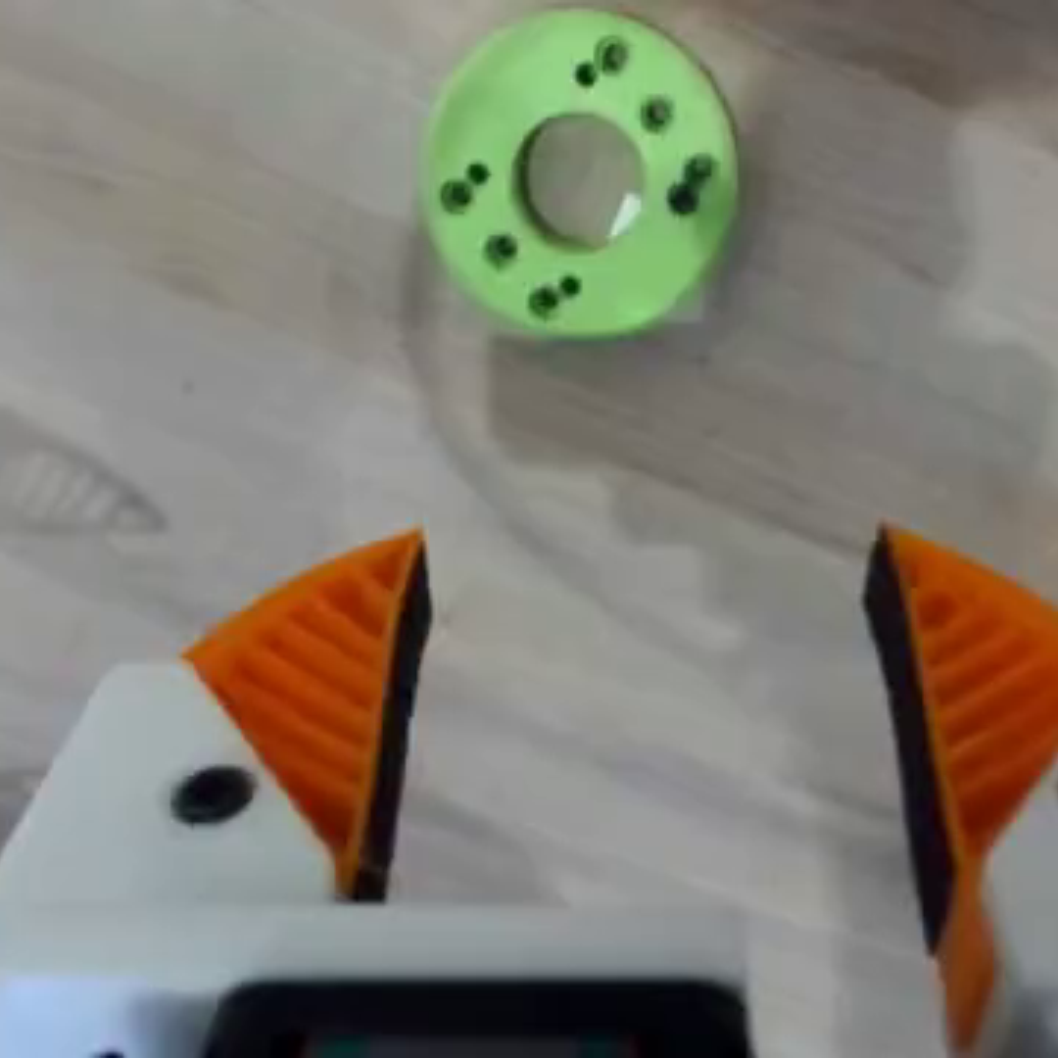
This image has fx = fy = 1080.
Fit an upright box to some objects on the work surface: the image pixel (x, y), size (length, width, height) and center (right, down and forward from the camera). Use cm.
green round disc: [536, 69]; [8.5, 8.4, 2.1]; [1.5, -9.9, 30.5] cm

